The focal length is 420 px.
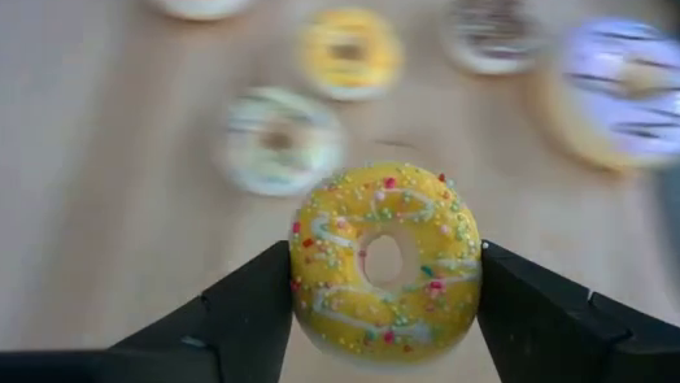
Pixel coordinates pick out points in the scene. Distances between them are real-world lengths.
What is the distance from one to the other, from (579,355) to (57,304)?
17.2 cm

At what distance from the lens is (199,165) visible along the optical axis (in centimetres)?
18.5

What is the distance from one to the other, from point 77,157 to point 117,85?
38mm

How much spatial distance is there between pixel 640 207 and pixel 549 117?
66mm

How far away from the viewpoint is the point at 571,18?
24.8cm

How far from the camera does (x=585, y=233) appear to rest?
202 mm

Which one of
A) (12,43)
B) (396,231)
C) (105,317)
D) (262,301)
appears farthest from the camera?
(12,43)

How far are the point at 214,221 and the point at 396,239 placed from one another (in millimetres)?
103

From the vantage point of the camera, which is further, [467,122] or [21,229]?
[467,122]

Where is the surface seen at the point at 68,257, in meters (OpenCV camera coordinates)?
(-0.105, 0.026, 0.165)

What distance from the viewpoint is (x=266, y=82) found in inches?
8.00

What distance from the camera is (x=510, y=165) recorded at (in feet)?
0.682

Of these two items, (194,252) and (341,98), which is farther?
(341,98)

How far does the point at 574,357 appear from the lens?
0.065m

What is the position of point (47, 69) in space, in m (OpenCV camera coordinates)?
(-0.130, -0.054, 0.189)

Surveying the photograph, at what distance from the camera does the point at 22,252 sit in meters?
0.163

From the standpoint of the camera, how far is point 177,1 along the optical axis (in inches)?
7.69

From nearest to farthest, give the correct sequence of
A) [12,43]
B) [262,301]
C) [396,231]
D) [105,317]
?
[262,301] → [396,231] → [105,317] → [12,43]

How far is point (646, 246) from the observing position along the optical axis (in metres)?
0.204

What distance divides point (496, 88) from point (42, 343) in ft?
0.753

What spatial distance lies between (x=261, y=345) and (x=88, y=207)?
131 millimetres

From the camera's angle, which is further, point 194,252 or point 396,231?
point 194,252

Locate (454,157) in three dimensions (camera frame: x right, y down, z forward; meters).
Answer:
(0.056, -0.016, 0.205)
